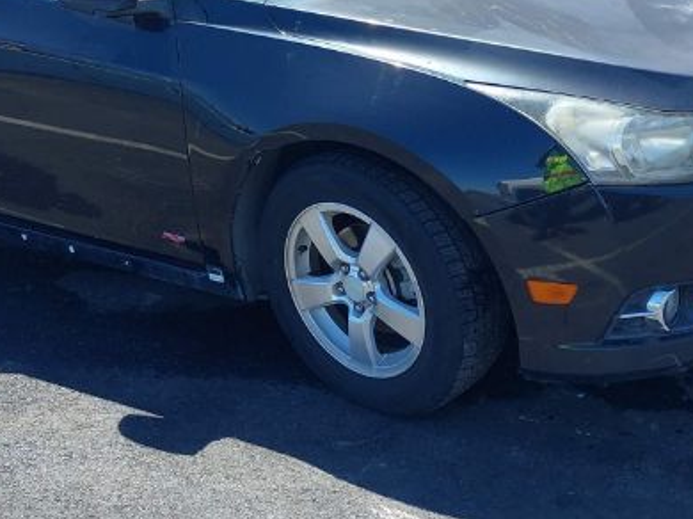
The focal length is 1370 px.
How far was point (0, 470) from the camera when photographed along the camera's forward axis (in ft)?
12.9

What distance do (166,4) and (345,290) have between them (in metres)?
1.00

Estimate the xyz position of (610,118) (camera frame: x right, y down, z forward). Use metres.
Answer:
(0.66, -0.35, 3.42)

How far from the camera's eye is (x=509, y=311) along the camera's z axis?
3.74m

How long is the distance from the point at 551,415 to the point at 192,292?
5.23 feet

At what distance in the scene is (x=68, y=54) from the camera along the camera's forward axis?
4.21 meters

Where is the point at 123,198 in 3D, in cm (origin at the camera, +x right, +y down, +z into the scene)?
(-70, -19, 428)

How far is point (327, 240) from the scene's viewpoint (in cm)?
386

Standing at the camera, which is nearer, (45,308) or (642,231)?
(642,231)

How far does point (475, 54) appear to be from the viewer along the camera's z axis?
3.57 m

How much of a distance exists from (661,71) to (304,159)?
3.28ft

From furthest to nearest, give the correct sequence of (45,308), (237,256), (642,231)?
(45,308)
(237,256)
(642,231)

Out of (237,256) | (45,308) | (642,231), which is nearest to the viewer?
(642,231)

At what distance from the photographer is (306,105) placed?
146 inches

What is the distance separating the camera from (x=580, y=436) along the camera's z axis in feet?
12.5

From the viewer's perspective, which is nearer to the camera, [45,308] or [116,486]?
[116,486]

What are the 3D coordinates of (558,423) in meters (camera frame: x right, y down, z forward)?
(0.59, 0.45, 3.88)

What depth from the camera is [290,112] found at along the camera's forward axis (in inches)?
147

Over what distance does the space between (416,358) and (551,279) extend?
0.50 metres

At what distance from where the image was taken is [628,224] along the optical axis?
341cm

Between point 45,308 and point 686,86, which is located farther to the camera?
point 45,308

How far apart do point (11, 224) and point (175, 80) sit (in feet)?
3.57

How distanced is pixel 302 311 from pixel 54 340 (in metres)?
1.12
